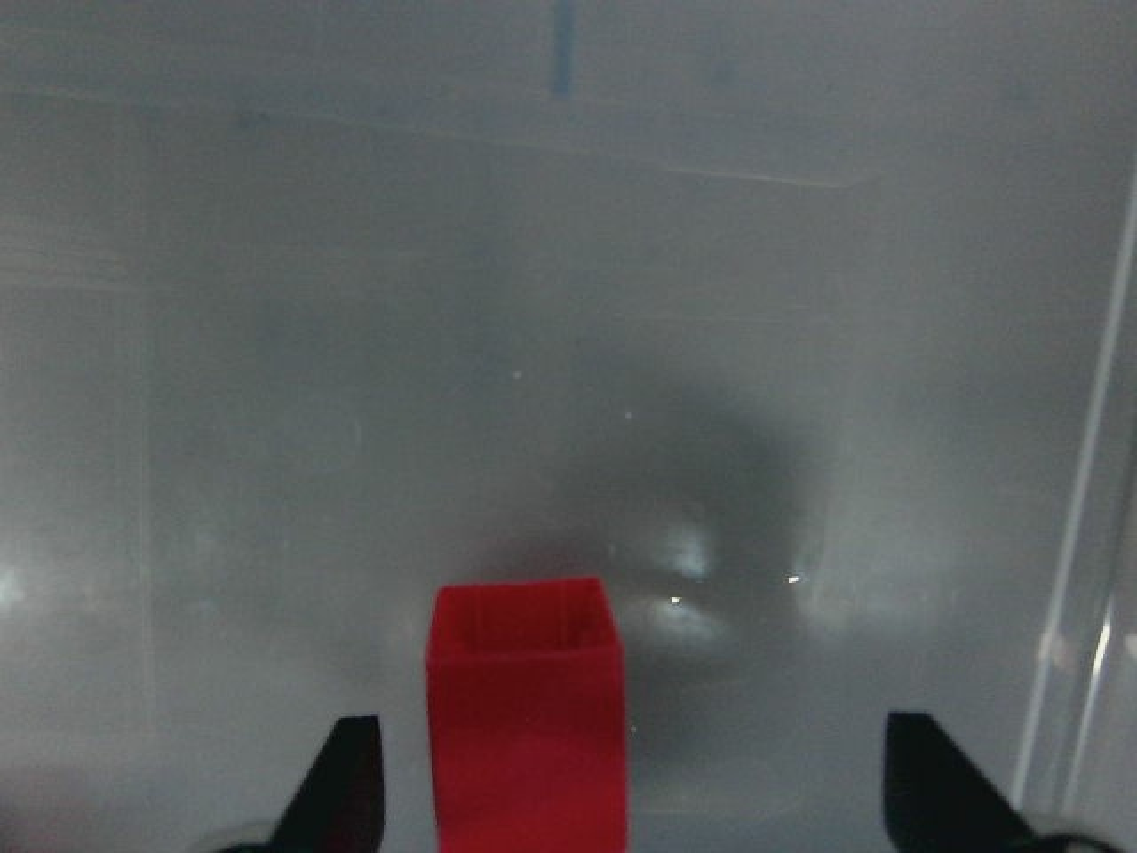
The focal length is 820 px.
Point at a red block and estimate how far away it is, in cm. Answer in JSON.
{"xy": [523, 656], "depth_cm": 12.8}
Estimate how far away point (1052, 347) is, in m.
0.17
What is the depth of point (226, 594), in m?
0.16
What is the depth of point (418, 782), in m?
0.17
